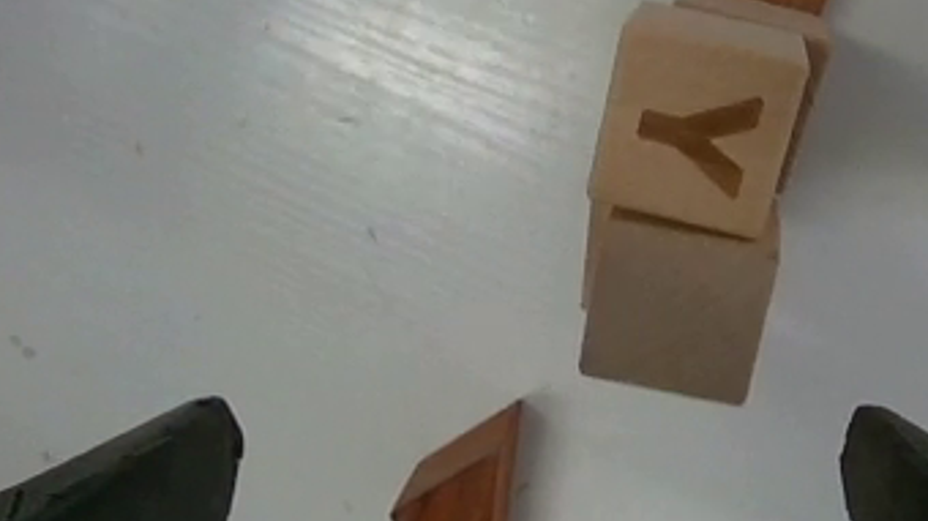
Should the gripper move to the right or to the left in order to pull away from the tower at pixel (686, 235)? left
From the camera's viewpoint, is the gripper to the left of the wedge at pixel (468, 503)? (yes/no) no
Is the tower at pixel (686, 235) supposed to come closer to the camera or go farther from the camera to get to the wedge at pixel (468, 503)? farther
